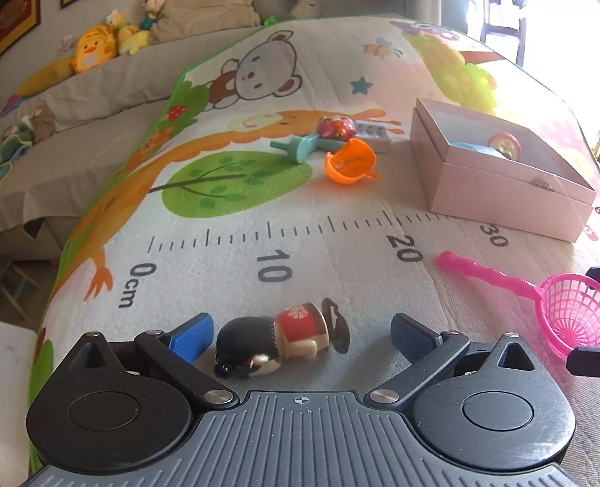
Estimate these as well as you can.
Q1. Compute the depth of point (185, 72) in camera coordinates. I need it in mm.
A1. Approx. 653 millimetres

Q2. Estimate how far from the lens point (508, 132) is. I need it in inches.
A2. Approx. 12.4 inches

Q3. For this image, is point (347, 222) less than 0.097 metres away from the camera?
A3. No

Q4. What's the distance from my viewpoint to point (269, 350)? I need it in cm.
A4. Approx. 11.8 centimetres

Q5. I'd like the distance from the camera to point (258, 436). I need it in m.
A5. Approx. 0.048 metres

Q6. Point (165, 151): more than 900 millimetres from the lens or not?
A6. No

